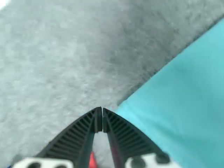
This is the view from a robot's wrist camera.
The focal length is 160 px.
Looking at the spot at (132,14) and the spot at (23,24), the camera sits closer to the spot at (132,14).
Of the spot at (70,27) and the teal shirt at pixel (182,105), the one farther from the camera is the spot at (70,27).
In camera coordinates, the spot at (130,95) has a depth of 0.181m.
